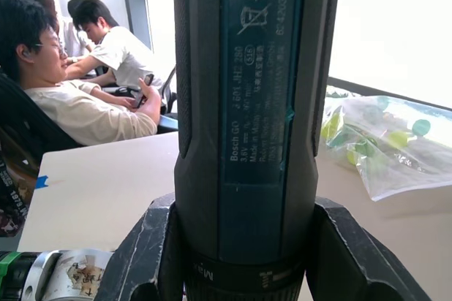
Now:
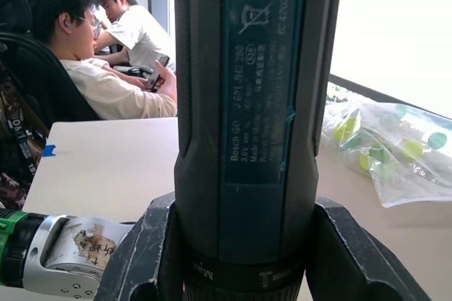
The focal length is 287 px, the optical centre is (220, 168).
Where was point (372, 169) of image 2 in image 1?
[359, 164]
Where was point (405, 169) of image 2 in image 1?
[391, 160]
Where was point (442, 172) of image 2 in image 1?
[427, 159]
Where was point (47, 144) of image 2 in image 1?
[40, 175]
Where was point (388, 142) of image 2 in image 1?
[372, 135]
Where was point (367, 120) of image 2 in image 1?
[350, 115]
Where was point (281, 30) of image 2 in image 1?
on the gripper
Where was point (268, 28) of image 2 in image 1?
on the gripper
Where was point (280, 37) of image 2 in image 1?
on the gripper
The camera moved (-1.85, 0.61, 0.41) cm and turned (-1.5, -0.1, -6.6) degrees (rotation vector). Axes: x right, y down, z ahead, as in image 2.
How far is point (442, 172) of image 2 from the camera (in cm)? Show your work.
Same point in image 1: (427, 159)
Lens distortion: small
Corrected for the turn = (427, 159) rotated by (1.5, 0.1, 6.6) degrees = (428, 175)
Disparity in x = 428 - 442 = -14 px
Pixels from centre = 428 - 220 = 208 px
Depth = (focal length * move right - pixels from centre * move ahead) / disparity = (287 * (-1.85) - 208 * 0.41) / (-14) = (-530.95 - 85.28) / (-14) = -616.23 / (-14) = 44.0 cm
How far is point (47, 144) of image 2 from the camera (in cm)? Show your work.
Same point in image 1: (40, 175)
Lens distortion: small
Corrected for the turn = (40, 175) rotated by (1.5, 0.1, 6.6) degrees = (41, 147)
Disparity in x = 41 - 47 = -6 px, too small to triangulate
Depth: about 51.0 cm
